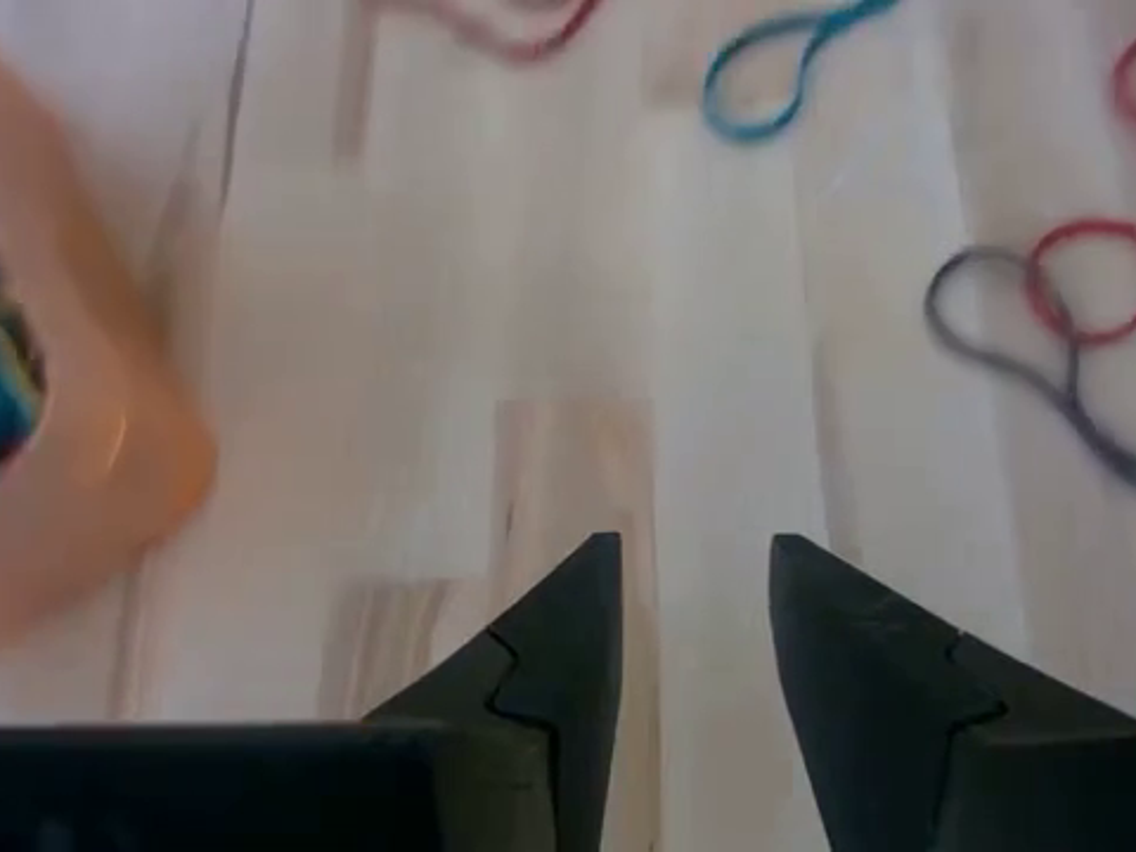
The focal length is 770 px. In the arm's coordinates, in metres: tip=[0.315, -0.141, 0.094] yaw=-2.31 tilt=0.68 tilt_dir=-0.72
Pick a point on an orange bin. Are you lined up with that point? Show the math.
Orange bin: pixel (57, 519)
Spot straight below the gripper: (676, 624)
Error right in the image ≈ -0.136 m
Error up in the image ≈ 0.019 m
Image right, in the arm's axes = (cos(yaw), sin(yaw)) = (cos(-2.31), sin(-2.31)) = (-0.674, -0.739)
Image up, in the arm's axes = (-sin(yaw), cos(yaw)) = (0.739, -0.674)
Move = error right · image right + error up · image up = -0.136 · (-0.674, -0.739) + 0.019 · (0.739, -0.674) = (0.106, 0.088) m
Target = tip + move = (0.315, -0.141) + (0.106, 0.088) = (0.421, -0.053) m
Length of the move = √(0.106² + 0.088²) = 0.138 m
Lined up (within 0.02 m)? 0.138 ≥ 0.02, so no
